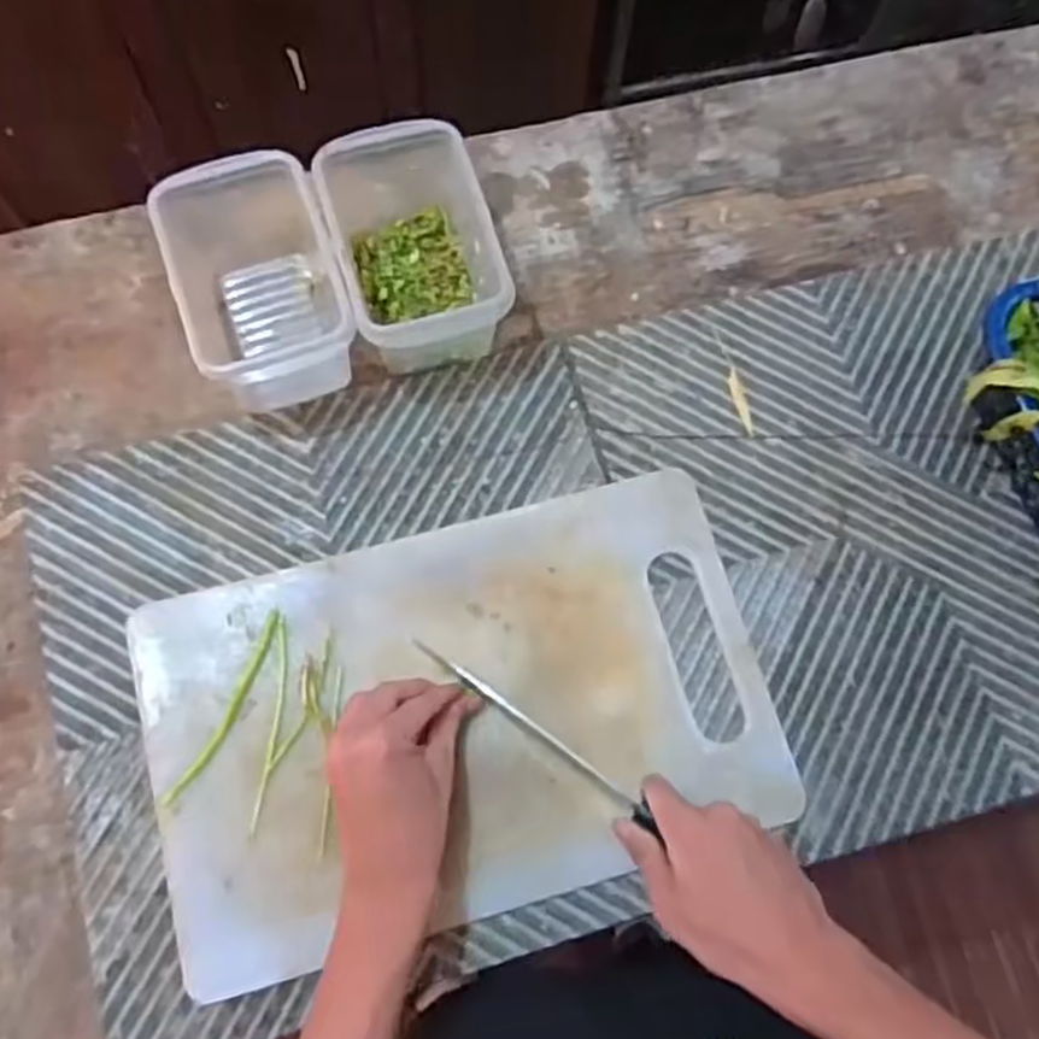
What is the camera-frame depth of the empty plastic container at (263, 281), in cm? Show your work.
Edge pixels: (215, 160), (293, 405)
Actual size across the view ≈ 18.1 cm
Size in the image = √((293 - 215)² + (405 - 160)²) = 257 px
Focal length ≈ 930 px
Depth = focal length × actual size / size in the image = 930 × 18.1 / 257 = 65.5 cm
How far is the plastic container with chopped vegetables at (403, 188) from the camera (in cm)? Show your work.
Edge pixels: (382, 125), (452, 360)
Actual size across the view ≈ 17.4 cm
Size in the image = √((452 - 382)² + (360 - 125)²) = 245 px
Depth = focal length × actual size / size in the image = 930 × 17.4 / 245 = 66.0 cm
